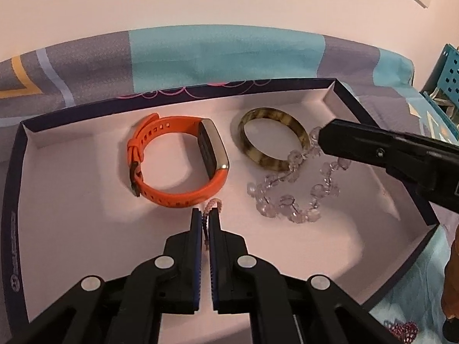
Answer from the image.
Looking at the picture, what's the actual width of the orange watch at (x=152, y=127)?
0.063 m
Depth to the orange watch at (x=152, y=127), please.
0.163 m
